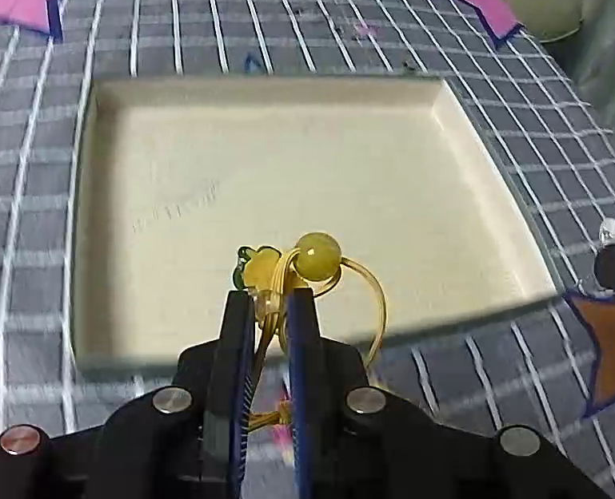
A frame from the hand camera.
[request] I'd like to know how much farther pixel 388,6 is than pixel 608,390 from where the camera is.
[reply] Around 220 mm, I think.
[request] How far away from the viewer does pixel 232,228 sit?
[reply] Pixel 232,228 sits about 308 mm away.
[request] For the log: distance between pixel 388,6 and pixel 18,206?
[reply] Just about 451 mm.
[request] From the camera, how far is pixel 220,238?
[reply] Approximately 303 mm.
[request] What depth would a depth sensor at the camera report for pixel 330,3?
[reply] Approximately 497 mm.
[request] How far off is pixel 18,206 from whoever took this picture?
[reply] It's roughly 286 mm from the lens.
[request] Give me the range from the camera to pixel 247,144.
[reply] Depth: 350 mm.
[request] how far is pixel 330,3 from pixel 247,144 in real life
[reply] 254 mm
